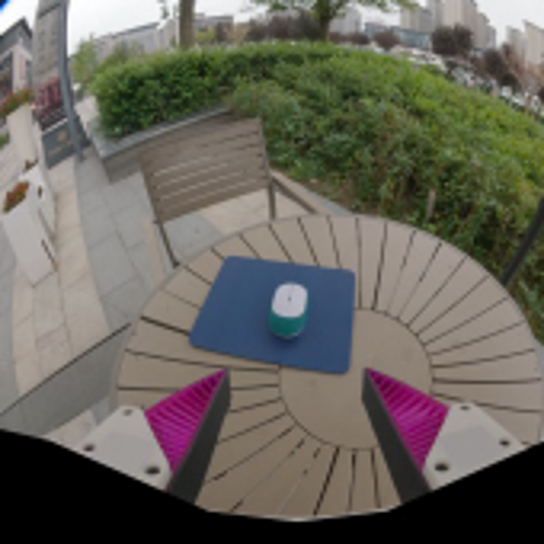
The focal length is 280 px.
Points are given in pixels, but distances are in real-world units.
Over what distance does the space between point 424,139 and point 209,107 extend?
2464 mm

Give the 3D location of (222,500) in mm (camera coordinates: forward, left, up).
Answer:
(266, 74, -298)

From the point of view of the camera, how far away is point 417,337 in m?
0.420

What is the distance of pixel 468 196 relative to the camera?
4.161ft

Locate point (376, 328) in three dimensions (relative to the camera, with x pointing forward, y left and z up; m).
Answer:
(0.439, -0.172, -0.094)

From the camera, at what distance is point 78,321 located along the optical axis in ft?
4.283

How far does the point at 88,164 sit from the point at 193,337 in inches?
151.24

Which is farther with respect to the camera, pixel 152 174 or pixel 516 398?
pixel 152 174

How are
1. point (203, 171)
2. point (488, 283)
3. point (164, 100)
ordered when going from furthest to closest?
1. point (164, 100)
2. point (203, 171)
3. point (488, 283)

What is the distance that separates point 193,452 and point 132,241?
1935mm

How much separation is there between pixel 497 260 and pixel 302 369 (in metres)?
1.535

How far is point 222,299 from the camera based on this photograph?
49.0 cm

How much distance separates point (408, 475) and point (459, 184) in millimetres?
1732

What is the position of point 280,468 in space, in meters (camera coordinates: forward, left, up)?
(0.300, -0.004, -0.257)

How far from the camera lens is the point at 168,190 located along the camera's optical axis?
2.985ft

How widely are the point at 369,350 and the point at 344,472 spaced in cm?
19.7

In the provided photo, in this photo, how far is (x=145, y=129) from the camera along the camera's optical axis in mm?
2588

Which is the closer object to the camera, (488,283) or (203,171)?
(488,283)

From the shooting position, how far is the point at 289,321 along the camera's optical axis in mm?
407

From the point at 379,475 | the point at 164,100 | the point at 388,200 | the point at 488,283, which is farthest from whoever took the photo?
the point at 164,100

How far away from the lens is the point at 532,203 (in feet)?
3.093

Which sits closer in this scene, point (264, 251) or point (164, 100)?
point (264, 251)

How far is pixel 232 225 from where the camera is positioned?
182.6 cm
